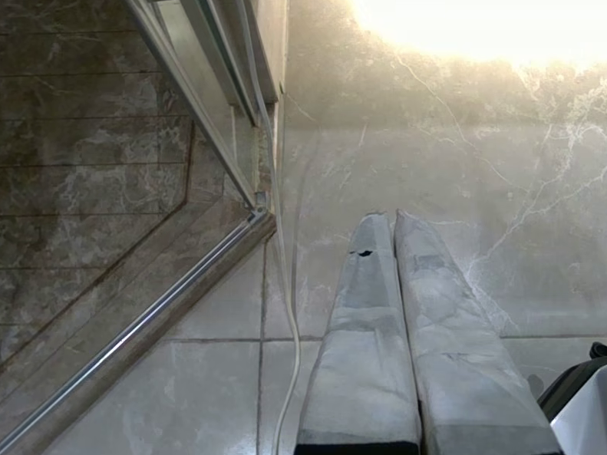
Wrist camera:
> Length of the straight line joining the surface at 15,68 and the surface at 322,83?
47.5 centimetres
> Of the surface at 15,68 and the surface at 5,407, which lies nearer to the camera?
The surface at 5,407 is in front.
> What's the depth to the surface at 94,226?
About 72.0 centimetres.
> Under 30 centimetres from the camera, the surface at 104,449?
No.
